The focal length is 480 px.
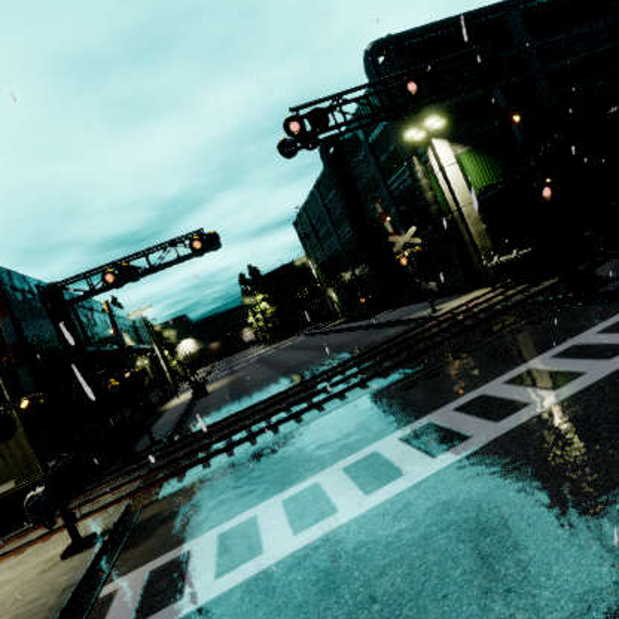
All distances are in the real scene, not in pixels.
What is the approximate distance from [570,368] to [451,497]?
4.79 meters

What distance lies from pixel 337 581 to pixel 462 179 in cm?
2520

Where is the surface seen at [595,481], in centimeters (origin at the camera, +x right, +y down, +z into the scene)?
(357, 214, 574)

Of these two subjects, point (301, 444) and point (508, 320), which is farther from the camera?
point (508, 320)

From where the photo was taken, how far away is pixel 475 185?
90.3 ft

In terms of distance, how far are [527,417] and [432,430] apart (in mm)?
2088

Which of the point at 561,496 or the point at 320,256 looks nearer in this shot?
the point at 561,496

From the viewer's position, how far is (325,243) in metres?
56.6

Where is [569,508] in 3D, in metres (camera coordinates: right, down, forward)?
(3.08, 2.35, 5.48)

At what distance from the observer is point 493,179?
27.7 metres

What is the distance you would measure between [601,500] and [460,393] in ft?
20.2

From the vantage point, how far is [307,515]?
859 cm

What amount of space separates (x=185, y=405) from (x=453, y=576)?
35.5m

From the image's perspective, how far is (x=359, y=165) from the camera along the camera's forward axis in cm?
3865

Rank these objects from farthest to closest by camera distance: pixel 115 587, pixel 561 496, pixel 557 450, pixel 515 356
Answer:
pixel 515 356, pixel 115 587, pixel 557 450, pixel 561 496

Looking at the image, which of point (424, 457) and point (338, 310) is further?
point (338, 310)

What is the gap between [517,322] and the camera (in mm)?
16495

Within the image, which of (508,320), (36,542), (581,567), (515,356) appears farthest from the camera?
(508,320)

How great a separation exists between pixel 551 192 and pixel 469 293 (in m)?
14.4

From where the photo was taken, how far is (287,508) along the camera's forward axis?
9330 mm

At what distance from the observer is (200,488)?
1354 cm

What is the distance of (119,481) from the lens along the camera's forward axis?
18.6 m

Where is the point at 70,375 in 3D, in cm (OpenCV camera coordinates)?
(-1331, 372, 2744)
